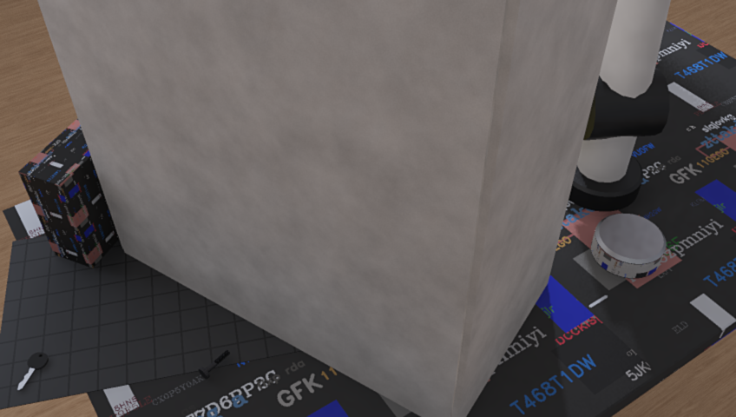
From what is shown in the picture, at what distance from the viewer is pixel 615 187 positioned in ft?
3.293

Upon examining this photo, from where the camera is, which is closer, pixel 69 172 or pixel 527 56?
pixel 527 56

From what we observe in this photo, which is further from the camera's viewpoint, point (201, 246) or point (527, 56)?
point (201, 246)

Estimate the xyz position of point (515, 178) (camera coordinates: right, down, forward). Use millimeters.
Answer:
(114, -23, 595)

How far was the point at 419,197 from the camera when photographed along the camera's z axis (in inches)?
23.37

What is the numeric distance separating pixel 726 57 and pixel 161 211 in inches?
37.82

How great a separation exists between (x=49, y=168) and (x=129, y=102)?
19.4cm

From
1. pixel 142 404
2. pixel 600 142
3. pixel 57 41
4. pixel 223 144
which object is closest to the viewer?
pixel 223 144

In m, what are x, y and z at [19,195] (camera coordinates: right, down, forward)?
(-1.062, -0.041, 2.339)

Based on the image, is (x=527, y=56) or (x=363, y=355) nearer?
(x=527, y=56)

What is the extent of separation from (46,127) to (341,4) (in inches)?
91.18

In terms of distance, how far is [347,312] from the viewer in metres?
0.759

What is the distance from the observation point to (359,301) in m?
0.735

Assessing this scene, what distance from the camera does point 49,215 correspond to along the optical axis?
909 millimetres

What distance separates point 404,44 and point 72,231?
1.863ft

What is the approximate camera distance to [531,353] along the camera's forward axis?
86.3 centimetres

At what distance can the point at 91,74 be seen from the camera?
0.752 metres

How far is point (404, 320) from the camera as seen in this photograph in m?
0.711

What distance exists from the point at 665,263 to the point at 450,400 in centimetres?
37.3

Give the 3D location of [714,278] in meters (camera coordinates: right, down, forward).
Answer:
(0.424, 0.085, 0.938)

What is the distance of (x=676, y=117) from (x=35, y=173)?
89.9cm

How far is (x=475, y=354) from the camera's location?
2.372 feet

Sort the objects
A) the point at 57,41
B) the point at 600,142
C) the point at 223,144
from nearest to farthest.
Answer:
the point at 223,144 → the point at 57,41 → the point at 600,142
